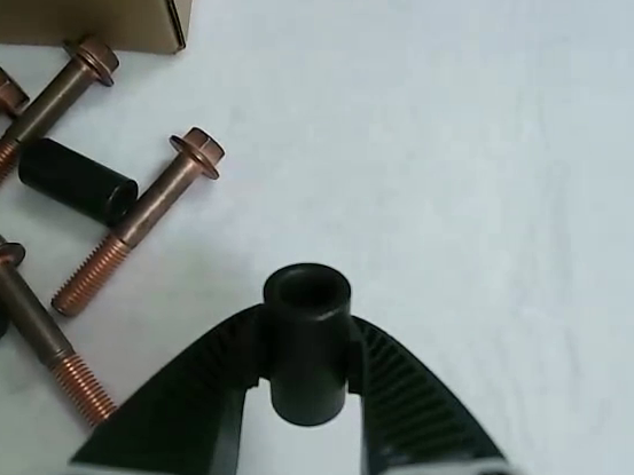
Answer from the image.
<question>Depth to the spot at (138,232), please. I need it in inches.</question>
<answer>about 6.7 in</answer>
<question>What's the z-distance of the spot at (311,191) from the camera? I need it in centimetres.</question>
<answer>about 18.5 cm</answer>
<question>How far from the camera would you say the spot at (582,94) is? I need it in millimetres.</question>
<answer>about 203 mm</answer>
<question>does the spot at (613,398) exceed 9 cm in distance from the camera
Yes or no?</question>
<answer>yes</answer>
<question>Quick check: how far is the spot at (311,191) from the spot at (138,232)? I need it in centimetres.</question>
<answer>about 6.0 cm</answer>
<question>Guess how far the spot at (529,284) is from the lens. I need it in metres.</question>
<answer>about 0.178 m</answer>
